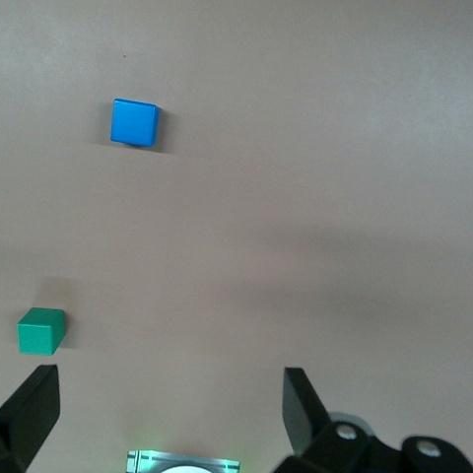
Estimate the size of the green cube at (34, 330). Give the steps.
Real size ~ 6.5 cm
Opposite edges: (17, 330), (64, 332)
Size in pixels = sqrt((64 - 17)**2 + (332 - 330)**2) = 47 px
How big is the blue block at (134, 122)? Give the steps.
Real size ~ 5.3 cm
Opposite edges: (113, 120), (157, 125)
Size in pixels = sqrt((157 - 113)**2 + (125 - 120)**2) = 44 px
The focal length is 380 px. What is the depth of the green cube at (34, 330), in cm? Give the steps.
Depth = focal length * real size / size in pixels = 380 * 6.5 / 47 = 52.6 cm
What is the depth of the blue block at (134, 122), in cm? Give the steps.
Depth = focal length * real size / size in pixels = 380 * 5.3 / 44 = 45.8 cm
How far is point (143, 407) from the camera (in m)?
0.633
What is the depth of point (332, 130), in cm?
50.8
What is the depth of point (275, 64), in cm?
48.4
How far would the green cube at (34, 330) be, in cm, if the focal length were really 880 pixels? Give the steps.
Depth = focal length * real size / size in pixels = 880 * 6.5 / 47 = 121.7 cm
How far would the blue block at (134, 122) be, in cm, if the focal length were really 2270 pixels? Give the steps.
Depth = focal length * real size / size in pixels = 2270 * 5.3 / 44 = 273.4 cm
